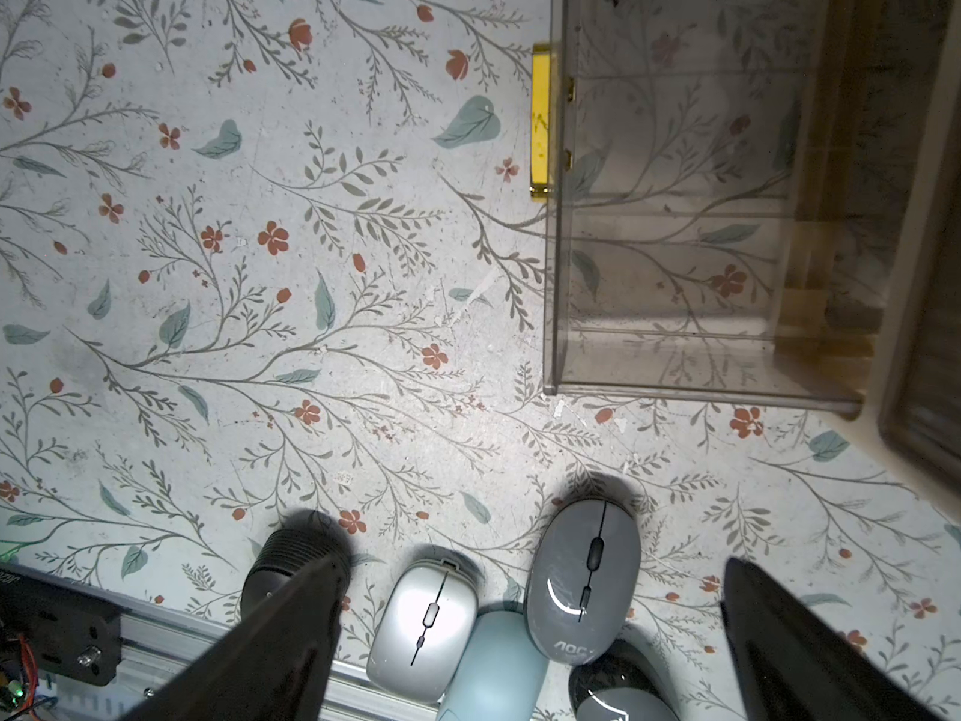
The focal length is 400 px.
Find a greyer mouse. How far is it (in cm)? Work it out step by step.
Location: (430, 611)
Edges: (384, 612), (465, 644)
Size in the image = sqrt((465 - 384)**2 + (644 - 612)**2) = 87 px
Actual size ~ 5.5 cm
Distance from the camera = focal length * actual size / size in the image = 400 * 5.5 / 87 = 25.3 cm
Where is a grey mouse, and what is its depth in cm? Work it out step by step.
Location: (587, 562)
Edges: (562, 662), (602, 500)
Size in the image = sqrt((602 - 562)**2 + (662 - 500)**2) = 167 px
Actual size ~ 9.8 cm
Distance from the camera = focal length * actual size / size in the image = 400 * 9.8 / 167 = 23.5 cm
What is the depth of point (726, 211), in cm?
20.0
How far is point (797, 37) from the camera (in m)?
0.18
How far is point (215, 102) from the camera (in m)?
0.20
